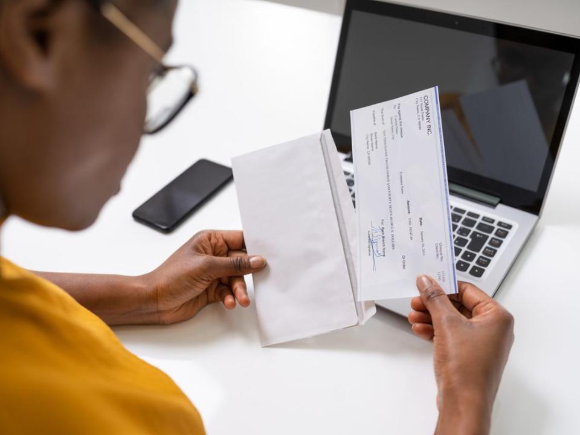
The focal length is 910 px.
What distance is there between the black smartphone @ (182, 196) and the bank check @ (401, 197)?
A) 0.81 m
B) 0.39 m
B)
How much is the width of the white envelope @ (299, 239)?
A) 0.12 m
B) 0.08 m
A)
Farther one, the black smartphone @ (182, 196) or the laptop keyboard @ (470, 237)?
A) the laptop keyboard
B) the black smartphone
B)
How long would the white envelope @ (299, 239) be if I held it up to a ruler?
A) 0.05 m
B) 0.21 m
C) 0.02 m
D) 0.10 m
B)
Determine the length of the bank check @ (401, 197).
A) 0.21 m
B) 0.45 m
A)
How far is the bank check @ (401, 197) from me, looking through this camera?
A) 0.45 m
B) 0.95 m
C) 0.65 m
D) 1.38 m
B)
